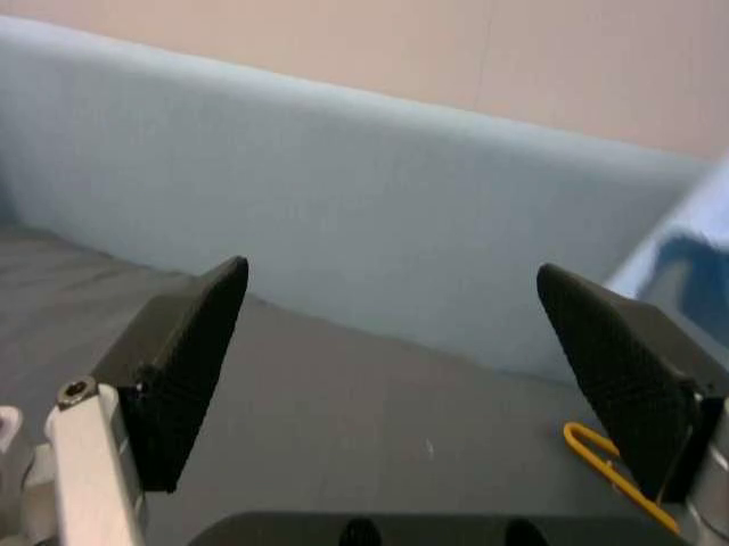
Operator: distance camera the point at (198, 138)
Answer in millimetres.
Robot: 809 mm
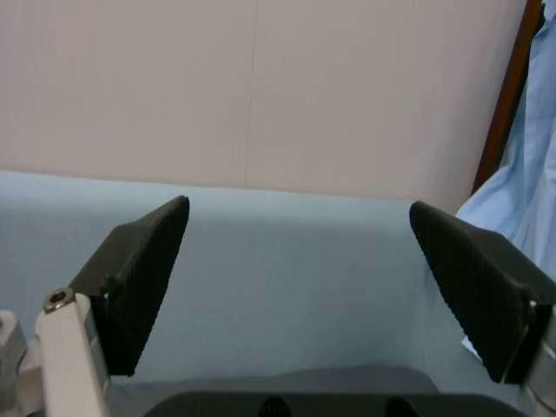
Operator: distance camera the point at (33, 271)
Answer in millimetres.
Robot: 650 mm
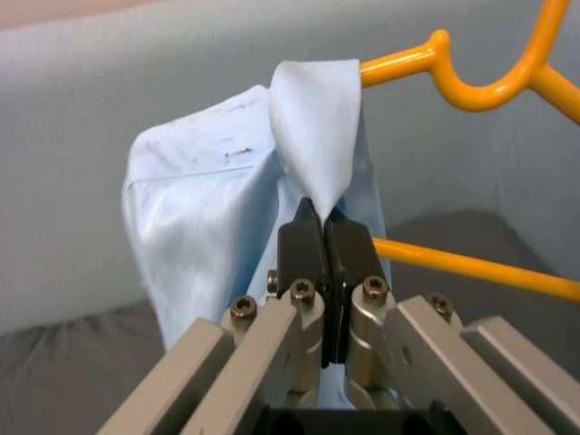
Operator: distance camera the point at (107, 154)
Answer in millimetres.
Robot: 474 mm
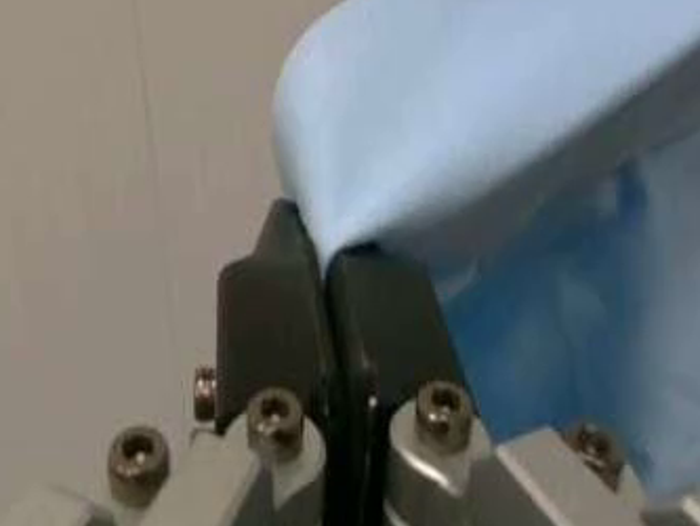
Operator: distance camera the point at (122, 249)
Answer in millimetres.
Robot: 499 mm
